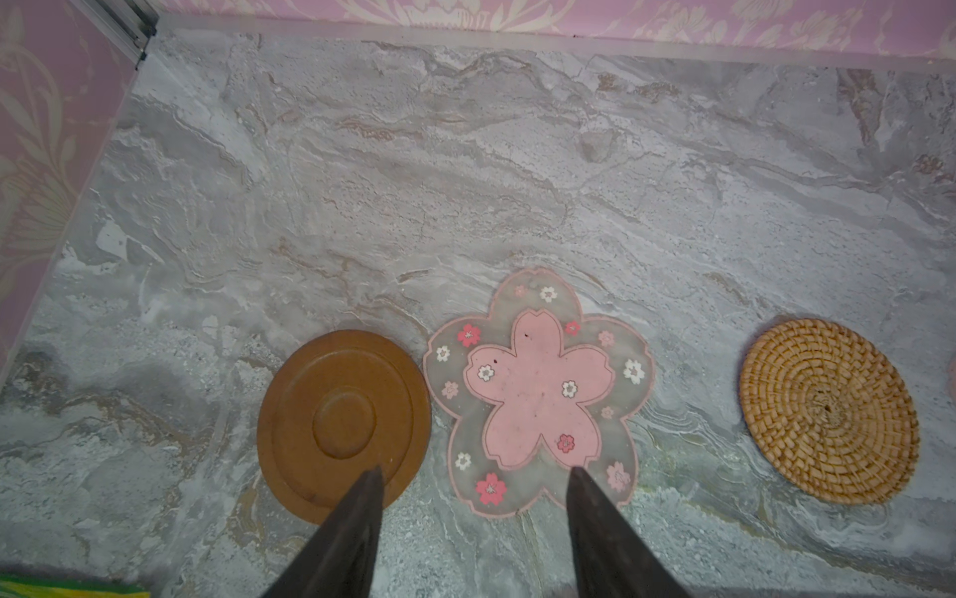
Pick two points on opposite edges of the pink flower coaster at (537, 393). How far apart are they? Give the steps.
True span ≈ 14.7 cm
Opposite edges: (437, 401), (653, 379)
Apparent span = √((653 − 437)² + (401 − 379)²) = 217 px
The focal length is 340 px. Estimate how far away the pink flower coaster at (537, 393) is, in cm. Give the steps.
Depth = focal length × true span / apparent span = 340 × 14.7 / 217 = 23.0 cm
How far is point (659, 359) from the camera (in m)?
0.231
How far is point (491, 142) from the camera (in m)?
0.278
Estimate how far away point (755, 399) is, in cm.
21.9
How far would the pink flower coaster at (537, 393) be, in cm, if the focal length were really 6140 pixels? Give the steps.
Depth = focal length × true span / apparent span = 6140 × 14.7 / 217 = 415.9 cm
